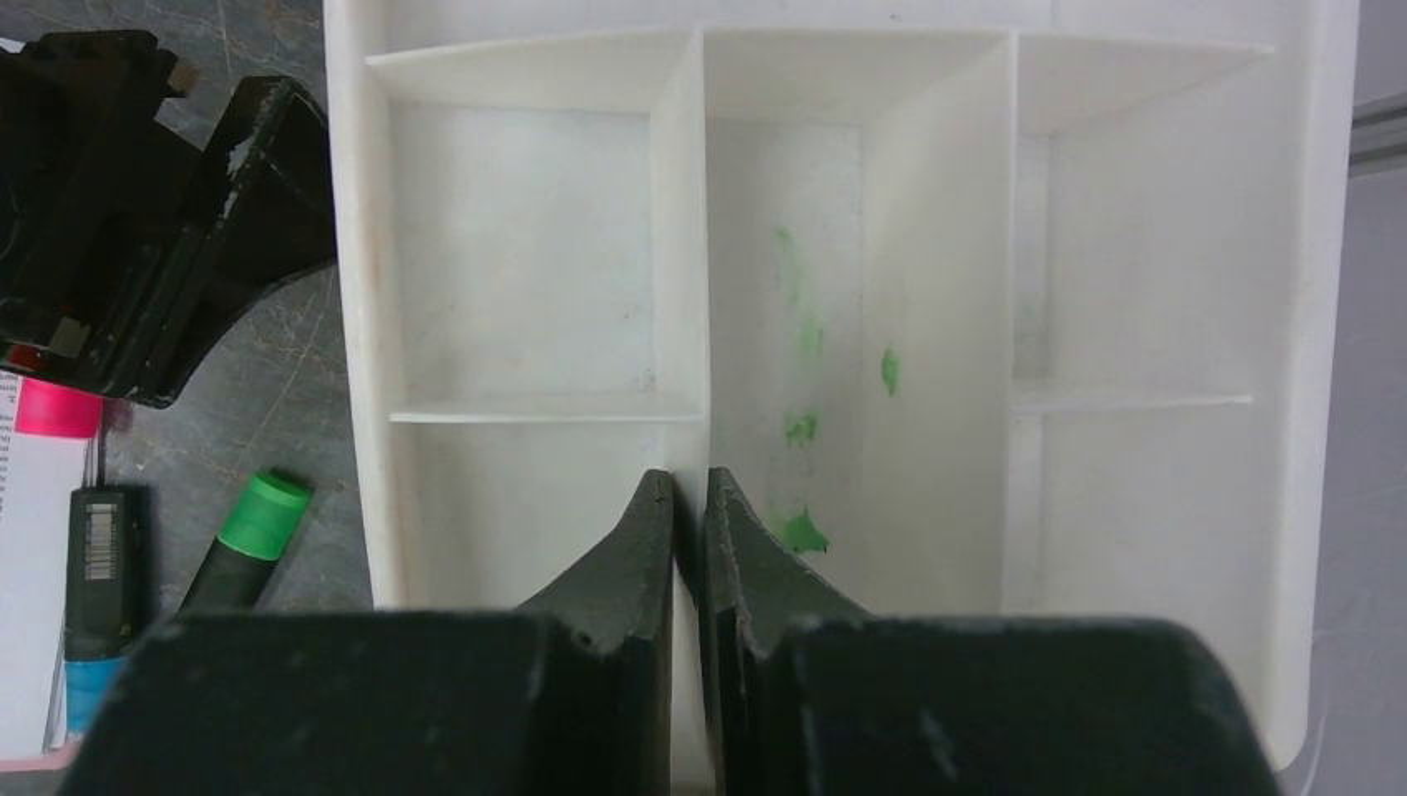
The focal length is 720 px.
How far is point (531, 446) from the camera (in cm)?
15.2
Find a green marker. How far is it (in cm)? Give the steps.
Pixel: (261, 523)
Opposite edges: (217, 534), (276, 566)
Apparent span = √((276 − 217)² + (566 − 534)²) = 67 px
Physical span ≈ 2.8 cm
Distance from the camera = focal length × physical span ÷ apparent span = 720 × 2.8 ÷ 67 = 30.1 cm
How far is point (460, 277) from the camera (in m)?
0.152
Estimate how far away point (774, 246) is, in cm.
16.8
